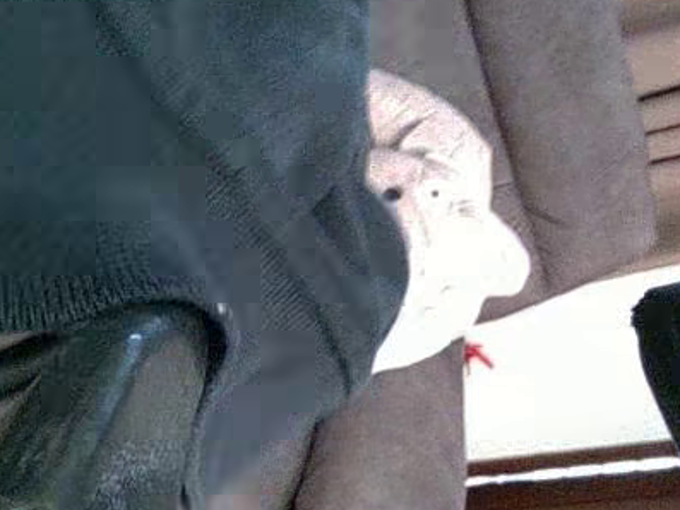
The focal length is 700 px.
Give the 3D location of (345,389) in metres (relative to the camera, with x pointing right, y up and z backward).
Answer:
(0.001, -0.035, -0.176)

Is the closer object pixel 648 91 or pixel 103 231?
pixel 103 231

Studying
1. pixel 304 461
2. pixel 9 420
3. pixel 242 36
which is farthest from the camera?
pixel 304 461

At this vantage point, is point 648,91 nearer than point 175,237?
No

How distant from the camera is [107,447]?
6.4 cm

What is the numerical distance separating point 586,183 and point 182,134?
1007 millimetres

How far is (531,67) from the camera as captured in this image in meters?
0.955

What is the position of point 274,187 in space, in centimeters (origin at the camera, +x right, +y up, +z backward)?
(-1.2, 1.3, -13.1)

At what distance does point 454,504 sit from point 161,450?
2.991ft

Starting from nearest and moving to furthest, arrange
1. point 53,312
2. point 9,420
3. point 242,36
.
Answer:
point 9,420, point 53,312, point 242,36

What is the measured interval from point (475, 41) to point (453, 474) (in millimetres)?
582

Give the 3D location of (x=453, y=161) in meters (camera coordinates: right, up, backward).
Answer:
(0.134, 0.110, -0.837)

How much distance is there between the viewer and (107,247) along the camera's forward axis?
91mm

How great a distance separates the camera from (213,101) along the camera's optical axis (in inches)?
4.57

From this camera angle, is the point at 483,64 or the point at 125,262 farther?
the point at 483,64

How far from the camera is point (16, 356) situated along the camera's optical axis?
88mm

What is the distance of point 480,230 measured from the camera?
839 mm

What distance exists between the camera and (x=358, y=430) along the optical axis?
2.892ft

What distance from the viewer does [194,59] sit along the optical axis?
0.366 ft

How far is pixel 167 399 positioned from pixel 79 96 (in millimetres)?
47

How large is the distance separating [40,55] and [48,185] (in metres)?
0.022

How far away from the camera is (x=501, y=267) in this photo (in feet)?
2.790

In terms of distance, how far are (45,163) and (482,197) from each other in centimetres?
77.4
